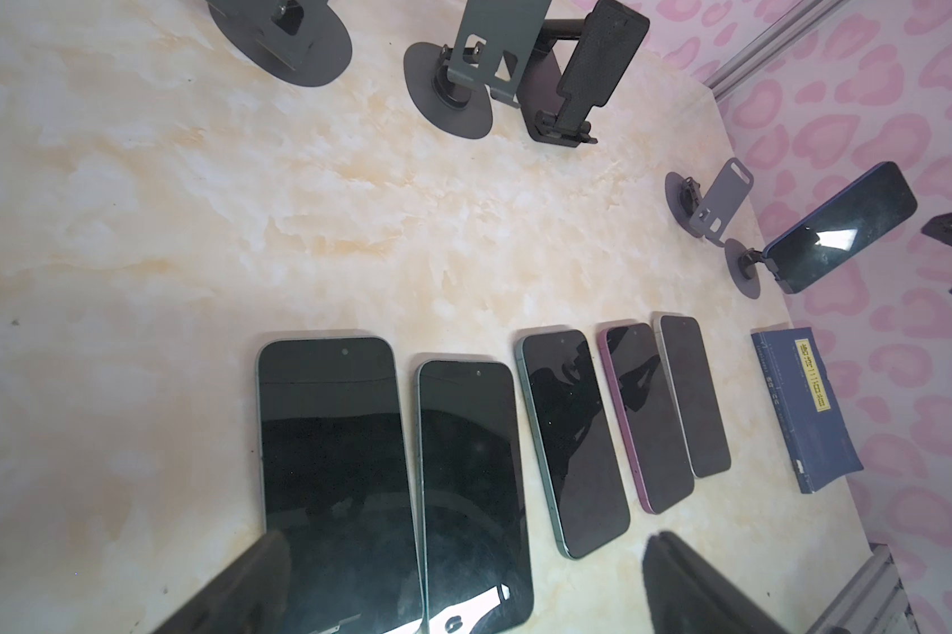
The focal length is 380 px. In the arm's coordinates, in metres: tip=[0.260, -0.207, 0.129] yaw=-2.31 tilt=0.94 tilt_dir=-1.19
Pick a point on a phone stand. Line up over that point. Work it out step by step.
Phone stand: at (290, 36)
Where the gripper would land: (341, 523)
Error right in the picture ≈ -0.062 m
Error up in the picture ≈ 0.244 m
Picture right, in the arm's axes = (cos(yaw), sin(yaw)) = (cos(-2.31), sin(-2.31)) = (-0.674, -0.739)
Picture up, in the arm's axes = (-sin(yaw), cos(yaw)) = (0.739, -0.674)
Move = error right · picture right + error up · picture up = -0.062 · (-0.674, -0.739) + 0.244 · (0.739, -0.674) = (0.222, -0.119) m
Goal = tip + move = (0.260, -0.207) + (0.222, -0.119) = (0.482, -0.326) m
Distance to move = √(0.222² + (-0.119)²) = 0.252 m
Already lined up (within 0.02 m)? 0.252 ≥ 0.02, so no
